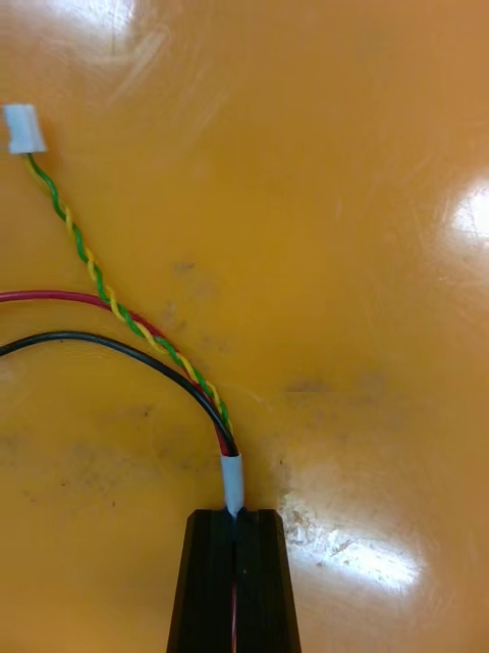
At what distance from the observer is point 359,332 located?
88mm

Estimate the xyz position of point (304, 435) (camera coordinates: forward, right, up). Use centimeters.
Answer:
(9.5, 1.6, -2.6)

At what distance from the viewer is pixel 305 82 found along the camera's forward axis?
0.241 ft

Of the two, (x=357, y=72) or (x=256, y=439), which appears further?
(x=256, y=439)

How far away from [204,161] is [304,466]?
7.3cm

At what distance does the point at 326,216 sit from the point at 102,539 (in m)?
0.097

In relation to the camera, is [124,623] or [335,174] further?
[124,623]

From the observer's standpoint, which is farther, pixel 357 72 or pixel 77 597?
pixel 77 597

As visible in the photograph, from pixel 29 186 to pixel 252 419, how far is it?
0.068 metres

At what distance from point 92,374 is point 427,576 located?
103 millimetres

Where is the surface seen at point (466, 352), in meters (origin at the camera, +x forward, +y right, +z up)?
(0.089, 0.051, -0.006)

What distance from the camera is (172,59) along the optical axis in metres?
0.073

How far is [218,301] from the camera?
0.086 meters

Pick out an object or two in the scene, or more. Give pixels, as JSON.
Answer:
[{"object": "cable", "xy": [234, 480]}]

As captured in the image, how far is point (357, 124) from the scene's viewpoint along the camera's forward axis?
0.076 m

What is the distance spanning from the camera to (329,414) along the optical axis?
0.307ft

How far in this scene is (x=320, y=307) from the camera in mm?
86

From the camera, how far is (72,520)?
10.3cm
